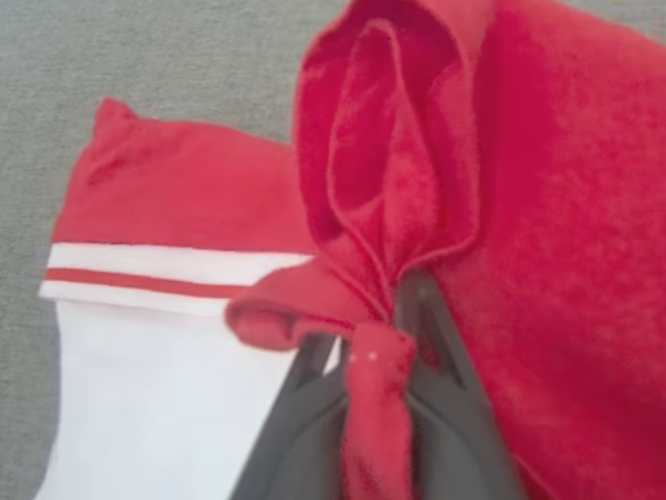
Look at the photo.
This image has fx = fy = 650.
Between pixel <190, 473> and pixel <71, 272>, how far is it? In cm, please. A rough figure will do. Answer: 7
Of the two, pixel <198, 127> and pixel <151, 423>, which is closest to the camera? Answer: pixel <151, 423>
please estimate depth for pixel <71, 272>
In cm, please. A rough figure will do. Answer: 20
